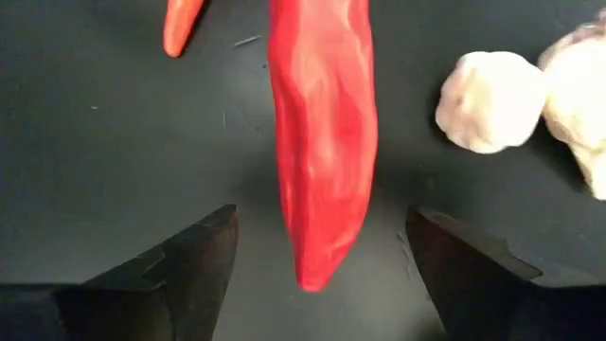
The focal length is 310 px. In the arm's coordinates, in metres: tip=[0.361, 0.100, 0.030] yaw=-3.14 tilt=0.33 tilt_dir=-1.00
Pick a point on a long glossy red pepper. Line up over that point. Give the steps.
Long glossy red pepper: pixel (322, 142)
Spot straight below the gripper: (331, 219)
Offset right in the image ≈ -0.004 m
Offset up in the image ≈ 0.028 m
Image right, in the arm's axes = (cos(yaw), sin(yaw)) = (cos(-3.14), sin(-3.14)) = (-1.000, -0.002)
Image up, in the arm's axes = (-sin(yaw), cos(yaw)) = (0.002, -1.000)
Move = offset right × image right + offset up × image up = -0.004 × (-1.000, -0.002) + 0.028 × (0.002, -1.000) = (0.004, -0.028) m
Goal = tip + move = (0.361, 0.100) + (0.004, -0.028) = (0.365, 0.072) m
Length of the move = √(0.004² + (-0.028)²) = 0.028 m
Lined up already (within 0.02 m)? 0.028 ≥ 0.02, so no
